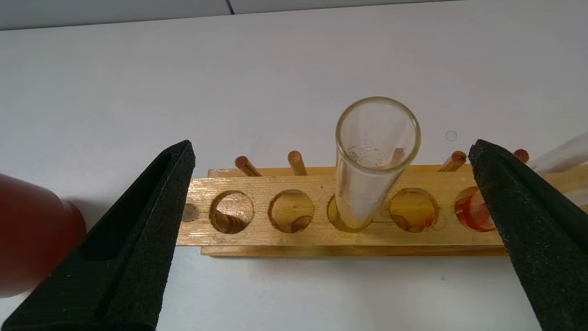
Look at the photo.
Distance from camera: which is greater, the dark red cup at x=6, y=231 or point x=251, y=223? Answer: the dark red cup at x=6, y=231
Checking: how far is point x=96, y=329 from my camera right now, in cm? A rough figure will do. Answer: The depth is 6cm.
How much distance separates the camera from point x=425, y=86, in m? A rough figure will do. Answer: I'd say 0.29m.
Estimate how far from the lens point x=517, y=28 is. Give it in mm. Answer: Maybe 296mm.
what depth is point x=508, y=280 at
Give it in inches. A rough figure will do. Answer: Somewhere near 9in.
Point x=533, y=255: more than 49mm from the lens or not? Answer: Yes
